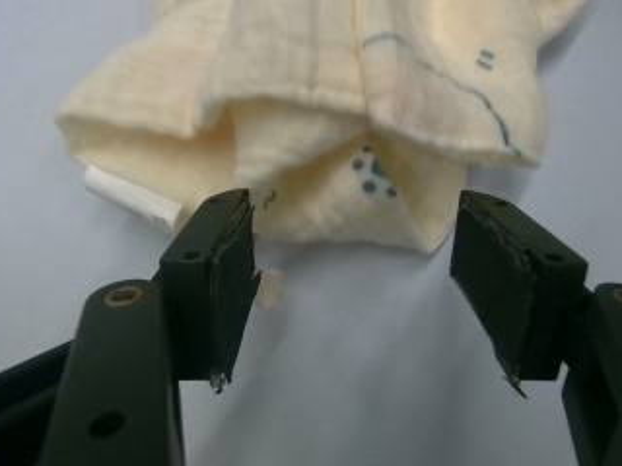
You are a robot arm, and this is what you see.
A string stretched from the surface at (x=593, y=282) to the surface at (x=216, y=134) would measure 12.0 cm.
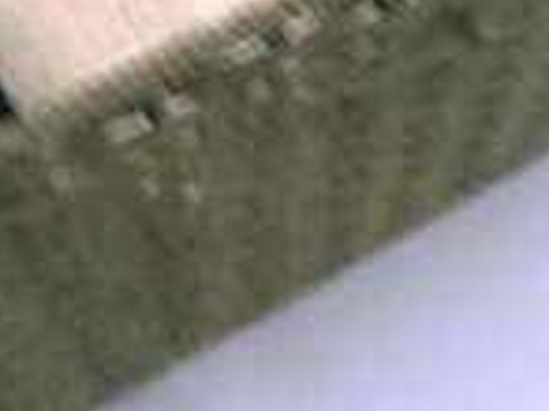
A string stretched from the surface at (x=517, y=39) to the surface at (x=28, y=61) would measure 16.6 cm.
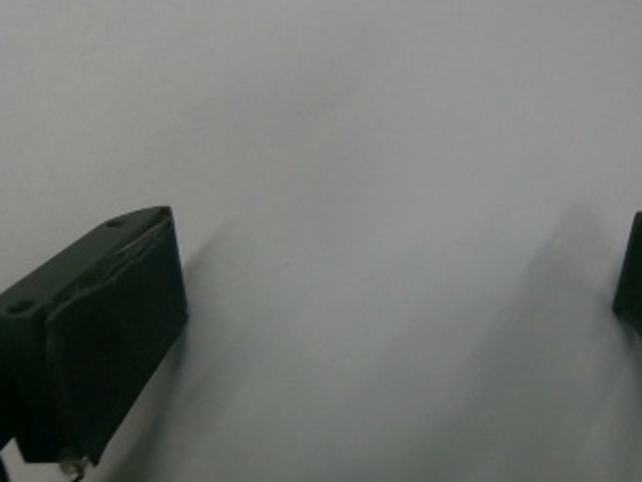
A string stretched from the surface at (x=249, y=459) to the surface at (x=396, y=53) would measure 11.0 cm.
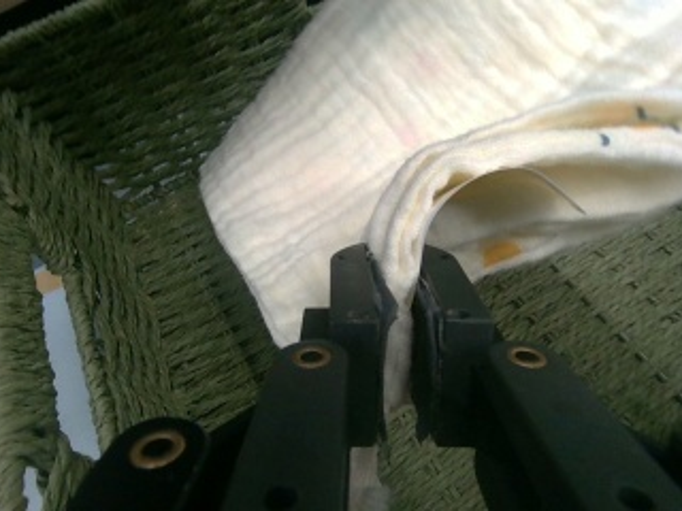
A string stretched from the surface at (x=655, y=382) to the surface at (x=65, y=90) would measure 28.5 cm.
